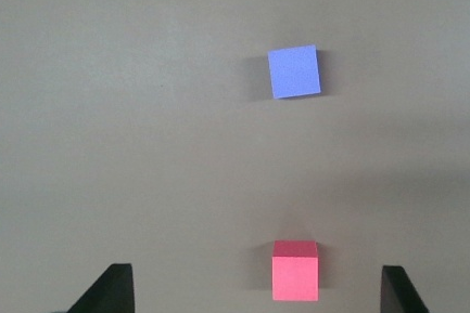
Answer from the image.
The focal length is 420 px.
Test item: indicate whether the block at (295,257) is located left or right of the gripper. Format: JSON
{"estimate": "right"}
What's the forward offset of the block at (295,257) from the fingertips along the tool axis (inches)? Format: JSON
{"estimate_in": 15.0}
